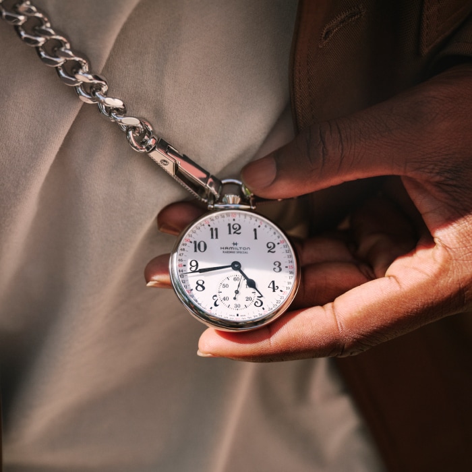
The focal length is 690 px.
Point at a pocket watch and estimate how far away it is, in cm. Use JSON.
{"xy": [234, 268], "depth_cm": 27.3}
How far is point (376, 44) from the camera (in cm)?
27.6
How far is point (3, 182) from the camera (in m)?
0.25
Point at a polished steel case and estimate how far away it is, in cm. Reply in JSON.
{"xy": [219, 320], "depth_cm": 26.2}
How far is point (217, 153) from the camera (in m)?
0.27
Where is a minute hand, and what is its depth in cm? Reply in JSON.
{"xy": [208, 269], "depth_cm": 27.3}
